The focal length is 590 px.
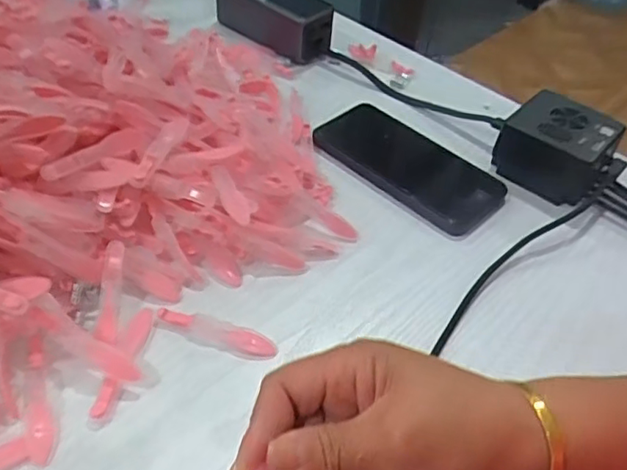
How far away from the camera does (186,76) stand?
526mm

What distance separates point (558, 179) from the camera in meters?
0.473

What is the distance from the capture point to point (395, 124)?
52.7 centimetres

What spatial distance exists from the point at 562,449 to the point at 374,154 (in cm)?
31.3

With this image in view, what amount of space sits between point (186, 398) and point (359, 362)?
0.460ft

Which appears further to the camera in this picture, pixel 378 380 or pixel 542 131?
pixel 542 131

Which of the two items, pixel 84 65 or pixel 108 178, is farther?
pixel 84 65

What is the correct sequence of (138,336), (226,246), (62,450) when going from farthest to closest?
(226,246)
(138,336)
(62,450)

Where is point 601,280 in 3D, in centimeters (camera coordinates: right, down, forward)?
(21.0, 3.3, 42.8)

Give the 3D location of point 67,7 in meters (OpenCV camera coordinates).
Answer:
(-0.201, -0.186, 0.481)

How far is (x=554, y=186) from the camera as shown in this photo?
47.7 cm

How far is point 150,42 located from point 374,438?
0.421 m

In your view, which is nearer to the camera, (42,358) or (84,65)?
(42,358)

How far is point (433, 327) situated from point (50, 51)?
334 millimetres

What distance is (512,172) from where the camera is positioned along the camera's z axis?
19.14 inches

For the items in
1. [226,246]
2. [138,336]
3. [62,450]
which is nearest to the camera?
[62,450]

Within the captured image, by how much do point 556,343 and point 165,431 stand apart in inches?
9.65

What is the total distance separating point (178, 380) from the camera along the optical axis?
0.347 metres

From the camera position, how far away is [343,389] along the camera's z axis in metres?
0.238

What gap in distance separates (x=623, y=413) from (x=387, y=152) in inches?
11.75

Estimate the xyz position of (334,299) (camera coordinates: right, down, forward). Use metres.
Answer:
(0.014, 0.044, 0.394)

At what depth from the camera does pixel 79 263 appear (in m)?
0.363

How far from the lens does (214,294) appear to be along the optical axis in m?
0.393
